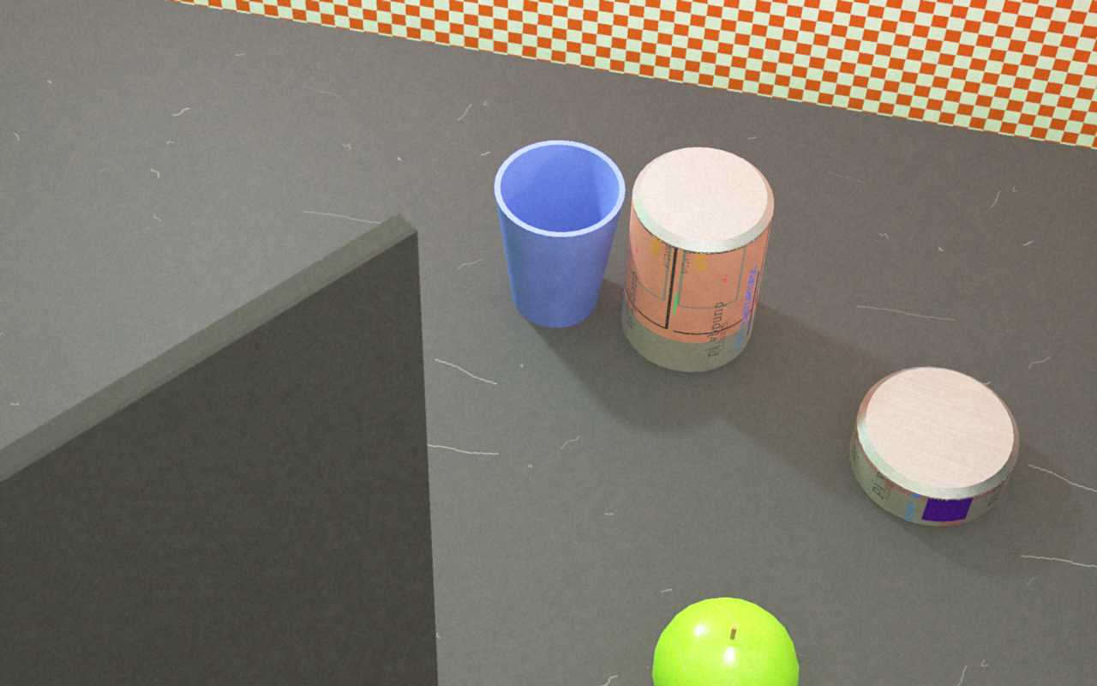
Q1. Estimate the distance between the camera and the cup at (x=558, y=203). In millimeters, please. Number only.
A1. 1043

Q2. Is pixel (x=794, y=577) or pixel (x=365, y=546) the nearer one?
A2. pixel (x=365, y=546)

Q3. Depth of the can at (x=695, y=258) from the viewer (millimeters)? Number only.
A3. 950

Q4. Depth reading at pixel (x=13, y=604) (millimeters)? Number only.
A4. 457

Q5. Who's closer to the camera, pixel (x=1079, y=643) or pixel (x=866, y=186)?
A5. pixel (x=1079, y=643)

Q6. What's the distance between the cup at (x=558, y=203) and pixel (x=769, y=208) (millimeters)? Number only.
A6. 136

Q7. How far is pixel (x=769, y=208) from me, looking through this camera (millimeters)? Number only.
A7. 962

Q8. Estimate the camera's range to pixel (x=955, y=525). In millimeters, please. Number only.
A8. 968

